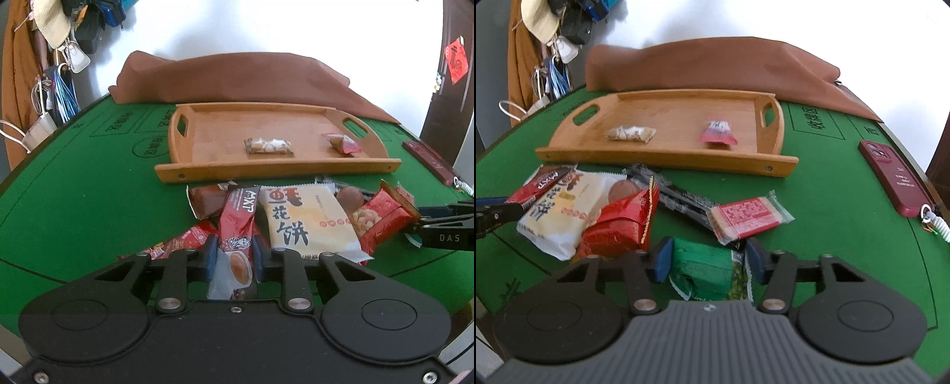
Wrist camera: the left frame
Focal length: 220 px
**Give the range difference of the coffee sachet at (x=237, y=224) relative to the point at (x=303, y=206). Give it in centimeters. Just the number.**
-4.7

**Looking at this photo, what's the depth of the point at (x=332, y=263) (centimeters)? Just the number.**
8.5

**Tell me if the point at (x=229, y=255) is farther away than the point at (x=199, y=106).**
No

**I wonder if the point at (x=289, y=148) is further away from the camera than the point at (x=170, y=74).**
No

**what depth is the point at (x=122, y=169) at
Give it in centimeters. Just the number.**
30.4

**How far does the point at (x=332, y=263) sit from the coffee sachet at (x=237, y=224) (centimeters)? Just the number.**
8.7

